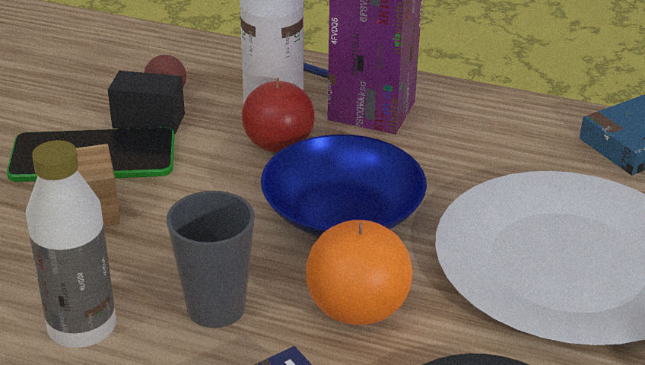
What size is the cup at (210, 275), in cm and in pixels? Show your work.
Real span ≈ 10.5 cm
Edge pixels: (210, 191), (210, 327)
Span in the image = 327 - 191 = 136 px
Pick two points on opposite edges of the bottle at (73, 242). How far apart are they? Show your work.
Real span ≈ 5.1 cm
Edge pixels: (32, 249), (104, 237)
Span in the image = √((104 - 32)² + (249 - 237)²) = 73 px
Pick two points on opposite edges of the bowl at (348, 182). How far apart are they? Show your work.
Real span ≈ 14.3 cm
Edge pixels: (262, 191), (424, 175)
Span in the image = √((424 - 262)² + (191 - 175)²) = 163 px
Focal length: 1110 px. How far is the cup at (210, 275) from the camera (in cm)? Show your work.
Distance from the camera = focal length × real span / span in the image = 1110 × 10.5 / 136 = 85.7 cm
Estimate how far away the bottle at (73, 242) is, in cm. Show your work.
Distance from the camera = focal length × real span / span in the image = 1110 × 5.1 / 73 = 77.5 cm
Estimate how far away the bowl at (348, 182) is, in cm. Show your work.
Distance from the camera = focal length × real span / span in the image = 1110 × 14.3 / 163 = 97.4 cm
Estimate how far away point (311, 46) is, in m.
2.59
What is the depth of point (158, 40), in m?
1.23
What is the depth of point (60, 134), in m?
1.06
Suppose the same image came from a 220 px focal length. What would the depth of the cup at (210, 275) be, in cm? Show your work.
Distance from the camera = focal length × real span / span in the image = 220 × 10.5 / 136 = 17.0 cm
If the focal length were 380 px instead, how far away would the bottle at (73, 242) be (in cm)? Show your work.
Distance from the camera = focal length × real span / span in the image = 380 × 5.1 / 73 = 26.5 cm
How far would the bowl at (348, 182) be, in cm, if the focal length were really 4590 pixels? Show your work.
Distance from the camera = focal length × real span / span in the image = 4590 × 14.3 / 163 = 402.7 cm
